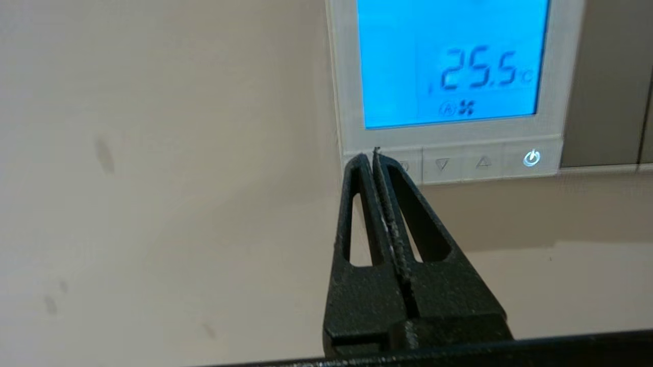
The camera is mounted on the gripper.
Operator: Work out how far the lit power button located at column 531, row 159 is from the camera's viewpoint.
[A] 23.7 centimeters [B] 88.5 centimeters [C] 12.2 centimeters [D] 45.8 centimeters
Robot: C
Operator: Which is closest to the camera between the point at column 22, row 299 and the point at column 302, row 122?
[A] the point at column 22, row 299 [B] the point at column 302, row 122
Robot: B
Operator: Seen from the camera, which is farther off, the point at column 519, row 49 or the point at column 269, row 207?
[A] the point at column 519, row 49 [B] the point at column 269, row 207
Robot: B
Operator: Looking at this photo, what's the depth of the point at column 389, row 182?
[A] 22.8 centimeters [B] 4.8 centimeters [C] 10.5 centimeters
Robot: C
